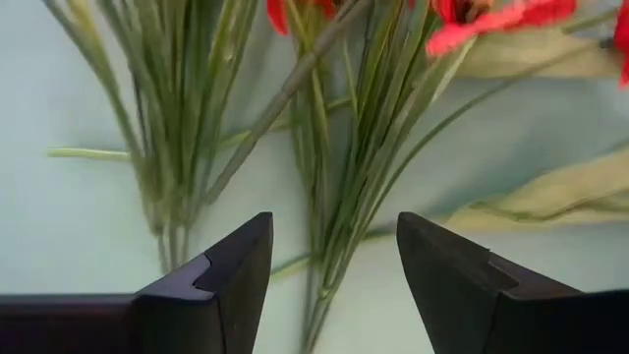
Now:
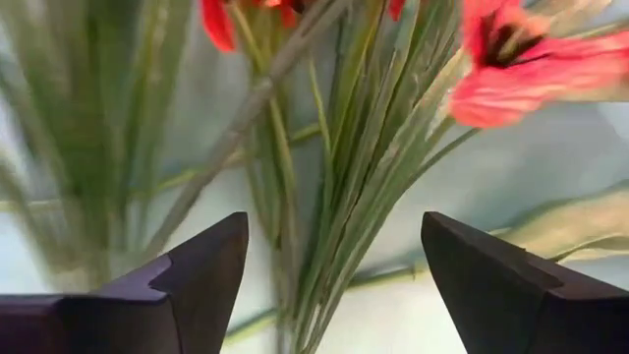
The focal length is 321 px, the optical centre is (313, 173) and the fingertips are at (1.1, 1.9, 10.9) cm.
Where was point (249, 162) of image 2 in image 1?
[293, 125]
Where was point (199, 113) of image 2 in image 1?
[255, 85]
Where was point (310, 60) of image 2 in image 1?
[344, 40]
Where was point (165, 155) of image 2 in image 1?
[227, 119]
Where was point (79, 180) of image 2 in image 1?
[167, 129]
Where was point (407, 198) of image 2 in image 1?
[420, 159]
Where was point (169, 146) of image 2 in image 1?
[231, 110]
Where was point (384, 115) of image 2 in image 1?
[400, 88]
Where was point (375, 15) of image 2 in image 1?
[396, 6]
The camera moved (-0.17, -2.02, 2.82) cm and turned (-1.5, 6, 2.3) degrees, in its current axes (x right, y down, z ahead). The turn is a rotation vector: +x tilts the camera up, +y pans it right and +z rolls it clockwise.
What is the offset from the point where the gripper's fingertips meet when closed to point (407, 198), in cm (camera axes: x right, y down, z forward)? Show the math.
Same point in image 1: (420, 159)
Lens distortion: small
With the camera's turn undone = (420, 159) rotated by (1.5, -6, -2.3) degrees = (383, 148)
Parallax in y = 148 − 198 = -50 px
Pixels from centre = 148 − 173 = -25 px
Depth = (focal length × move down − pixels from centre × move ahead) ÷ parallax = (321 × (-2.02) − (-25) × 2.82) ÷ (-50) = (-648.42 − (-70.5)) ÷ (-50) = -577.92 ÷ (-50) = 11.6 cm
Right of the camera = (x − centre x) × depth ÷ focal length = (407 − 313) × 11.6 ÷ 321 = 3.4 cm
Down from the camera = (y − centre y) × depth ÷ focal length = (198 − 173) × 11.6 ÷ 321 = 0.9 cm
From the fingertips = (right, down, depth) − fingertips = (3.4, 0.9, 11.6) − (1.1, 1.9, 10.9) = (2.3, -1.0, 0.7) cm
Between the fingers? maybe
